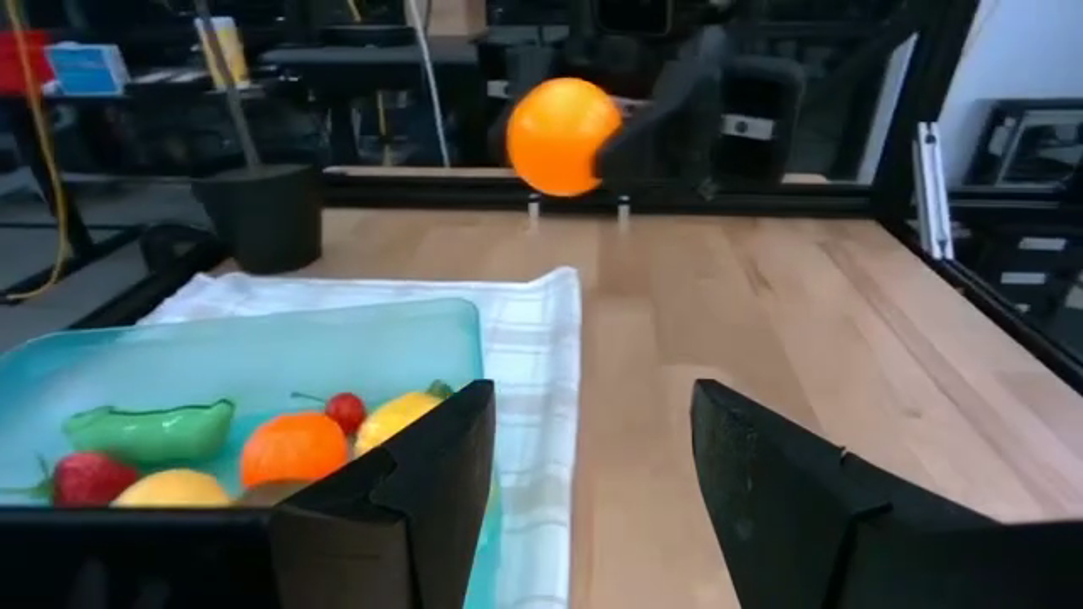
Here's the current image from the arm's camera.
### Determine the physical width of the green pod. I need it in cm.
2.9 cm

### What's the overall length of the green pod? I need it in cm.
8.4 cm

